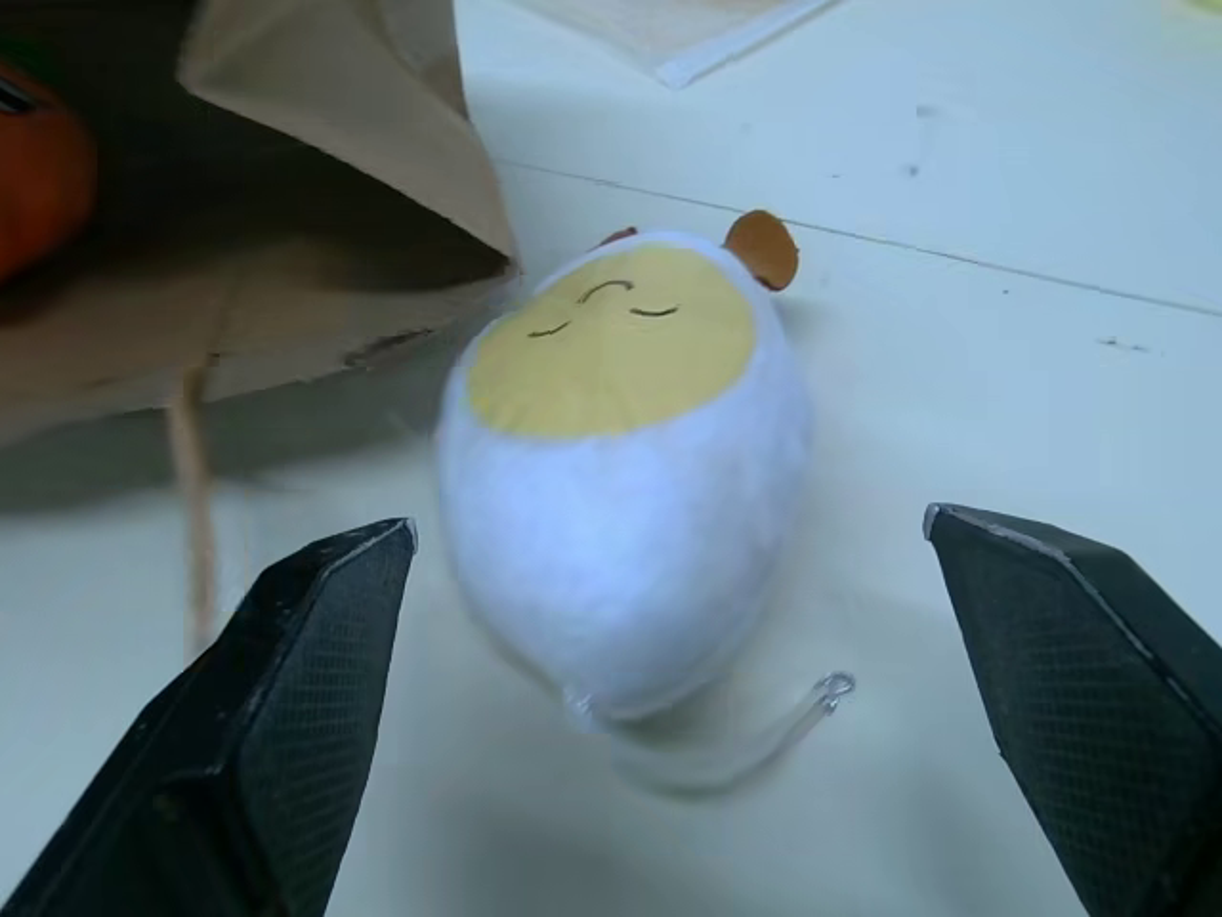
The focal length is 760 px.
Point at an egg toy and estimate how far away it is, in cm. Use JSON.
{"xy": [623, 470], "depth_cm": 11.3}
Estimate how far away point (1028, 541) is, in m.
0.080
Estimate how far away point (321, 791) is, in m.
0.071
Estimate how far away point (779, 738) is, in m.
0.131
